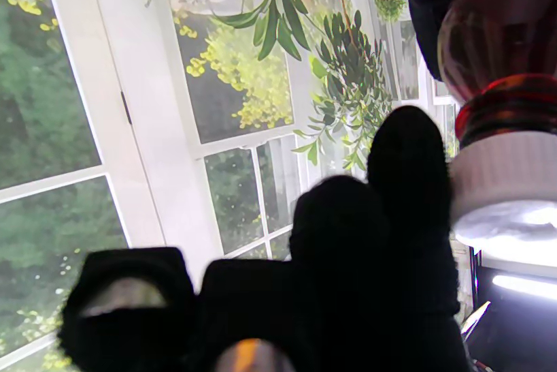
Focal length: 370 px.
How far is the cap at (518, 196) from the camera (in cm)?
10.9
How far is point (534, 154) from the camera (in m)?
0.104
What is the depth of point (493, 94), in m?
0.121
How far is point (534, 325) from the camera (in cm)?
278.0
